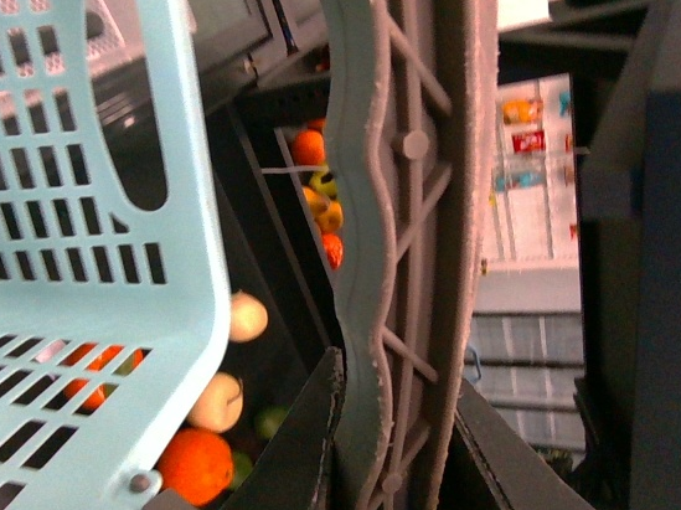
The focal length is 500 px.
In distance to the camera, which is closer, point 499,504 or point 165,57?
point 499,504

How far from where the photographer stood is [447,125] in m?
0.069

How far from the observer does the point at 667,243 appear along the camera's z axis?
0.856 feet

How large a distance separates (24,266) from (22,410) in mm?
105

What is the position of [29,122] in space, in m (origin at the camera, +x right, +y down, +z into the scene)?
(-0.162, -0.069, 0.254)

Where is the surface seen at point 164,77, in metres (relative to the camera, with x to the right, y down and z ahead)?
(-0.077, -0.077, 0.215)

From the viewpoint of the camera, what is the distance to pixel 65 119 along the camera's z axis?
0.858 ft

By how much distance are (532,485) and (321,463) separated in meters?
0.027

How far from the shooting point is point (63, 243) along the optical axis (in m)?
0.275

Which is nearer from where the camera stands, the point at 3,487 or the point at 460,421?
the point at 460,421

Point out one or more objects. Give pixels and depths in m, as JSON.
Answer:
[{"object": "light blue basket", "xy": [52, 207], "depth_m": 0.272}]

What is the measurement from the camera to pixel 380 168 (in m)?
0.064

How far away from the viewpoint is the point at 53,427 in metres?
0.215

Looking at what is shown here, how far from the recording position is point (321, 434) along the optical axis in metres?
0.070

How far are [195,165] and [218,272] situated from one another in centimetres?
6.0

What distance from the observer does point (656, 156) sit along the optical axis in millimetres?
243

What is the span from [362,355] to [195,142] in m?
0.184

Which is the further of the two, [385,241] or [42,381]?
[42,381]
